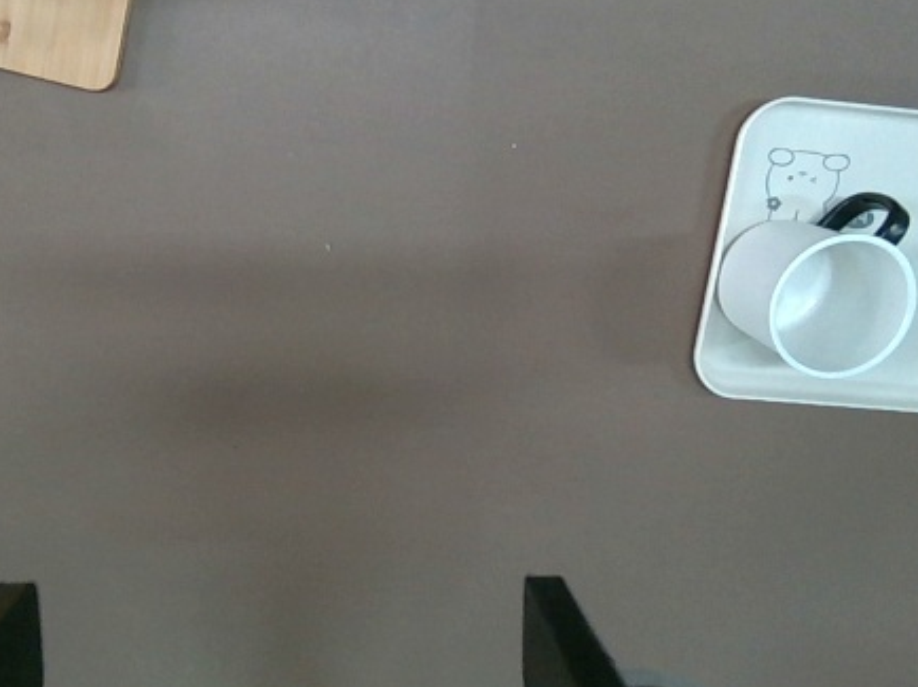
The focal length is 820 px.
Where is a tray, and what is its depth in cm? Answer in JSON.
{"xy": [804, 153], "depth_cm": 57.2}
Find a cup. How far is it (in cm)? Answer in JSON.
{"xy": [823, 294], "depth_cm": 59.6}
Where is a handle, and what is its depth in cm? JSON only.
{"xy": [851, 206], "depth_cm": 55.6}
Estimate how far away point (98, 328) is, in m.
0.58
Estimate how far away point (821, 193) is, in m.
0.58
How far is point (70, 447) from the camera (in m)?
0.60
